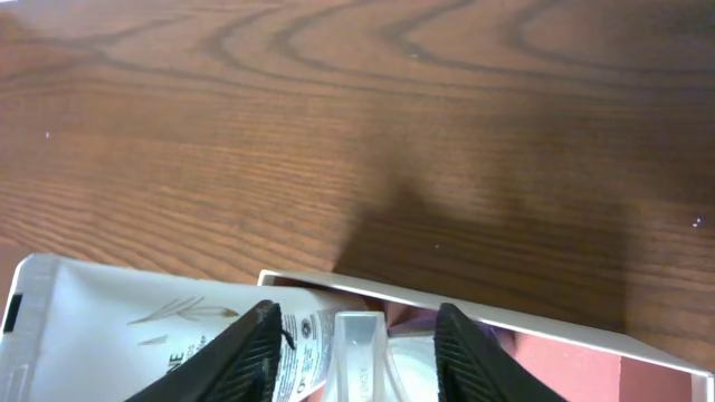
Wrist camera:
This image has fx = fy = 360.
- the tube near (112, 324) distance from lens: 9 cm
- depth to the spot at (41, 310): 8 cm
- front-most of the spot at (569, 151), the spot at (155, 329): The spot at (155, 329)
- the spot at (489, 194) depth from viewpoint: 25 cm
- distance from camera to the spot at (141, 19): 43 cm
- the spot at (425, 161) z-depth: 27 cm
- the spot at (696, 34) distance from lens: 22 cm
